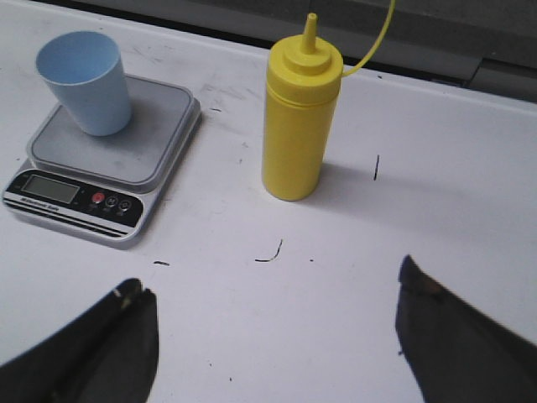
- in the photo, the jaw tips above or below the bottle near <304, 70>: below
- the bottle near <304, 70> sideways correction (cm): 2.5 to the right
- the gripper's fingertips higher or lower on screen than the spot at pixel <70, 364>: higher
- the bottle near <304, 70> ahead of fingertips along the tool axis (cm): 22.8
